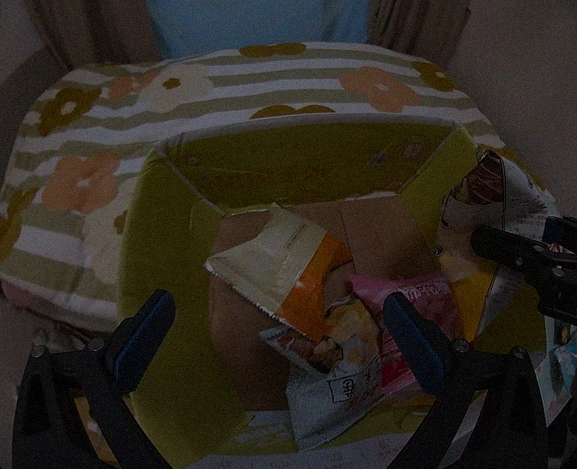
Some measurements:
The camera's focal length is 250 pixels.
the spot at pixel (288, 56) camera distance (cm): 76
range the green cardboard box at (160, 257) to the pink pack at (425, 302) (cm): 21
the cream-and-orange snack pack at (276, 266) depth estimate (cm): 18
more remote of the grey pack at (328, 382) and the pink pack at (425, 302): pink pack
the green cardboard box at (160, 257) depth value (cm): 17
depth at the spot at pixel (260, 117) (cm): 63
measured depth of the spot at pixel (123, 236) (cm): 14
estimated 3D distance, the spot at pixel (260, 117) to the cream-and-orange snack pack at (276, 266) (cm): 57
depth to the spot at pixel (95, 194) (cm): 49
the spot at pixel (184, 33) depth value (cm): 86
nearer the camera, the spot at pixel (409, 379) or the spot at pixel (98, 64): spot at pixel (409, 379)
